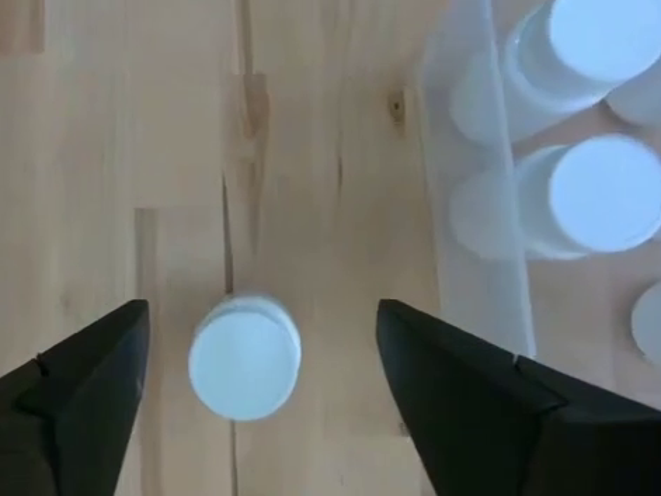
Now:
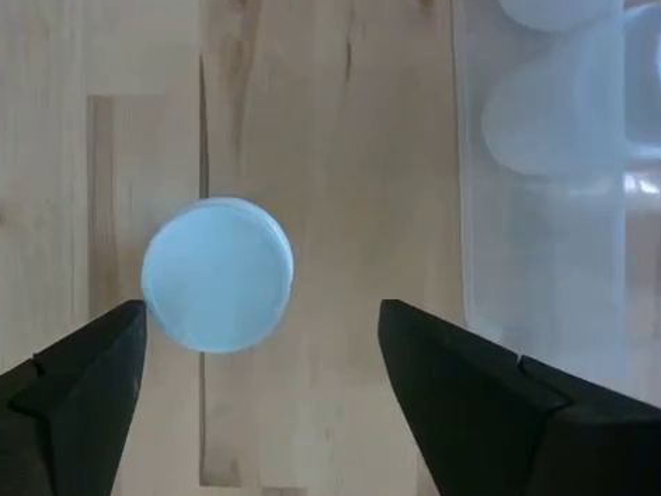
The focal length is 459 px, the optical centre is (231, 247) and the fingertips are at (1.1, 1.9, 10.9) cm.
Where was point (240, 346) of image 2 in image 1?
[262, 414]
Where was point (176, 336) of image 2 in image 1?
[210, 405]
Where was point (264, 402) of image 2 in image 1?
[285, 459]
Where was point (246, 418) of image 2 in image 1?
[270, 474]
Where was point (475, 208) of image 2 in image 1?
[449, 284]
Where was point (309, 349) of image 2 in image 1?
[320, 409]
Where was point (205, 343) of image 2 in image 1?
[236, 416]
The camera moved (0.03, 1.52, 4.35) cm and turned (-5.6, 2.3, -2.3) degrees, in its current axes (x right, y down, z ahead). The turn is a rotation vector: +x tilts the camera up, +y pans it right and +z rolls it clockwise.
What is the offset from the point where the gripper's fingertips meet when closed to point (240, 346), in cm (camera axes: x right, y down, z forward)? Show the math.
In image 1: (262, 414)
Lens distortion: small, but the shift is too small to rely on once the turn is undone
Depth by eye ≈ 11.0 cm
Right of the camera = (x − centre x) × depth / focal length = (240 − 231) × 11.0 / 459 = 0.2 cm
Down from the camera = (y − centre y) × depth / focal length = (346 − 247) × 11.0 / 459 = 2.4 cm
Offset = (right, down, depth) − fingertips = (0.2, 2.4, 11.0) − (1.1, 1.9, 10.9) = (-0.9, 0.5, 0.1) cm
Between the fingers? yes
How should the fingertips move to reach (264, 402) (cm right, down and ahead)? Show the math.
In image 1: (285, 459)
Lens distortion: small
Corrected for the turn = (285, 459) rotated by (5.6, -2.3, 2.3) degrees = (257, 408)
Shift in x = 257 − 264 = -7 px, too small to triangulate
Depth by eye ≈ 17.9 cm
Right of the camera = (x − centre x) × depth / focal length = (264 − 231) × 17.9 / 459 = 1.3 cm
Down from the camera = (y − centre y) × depth / focal length = (402 − 247) × 17.9 / 459 = 6.0 cm
Offset = (right, down, depth) − fingertips = (1.3, 6.0, 17.9) − (1.1, 1.9, 10.9) = (0.2, 4.1, 7.0) cm
Between the fingers? no
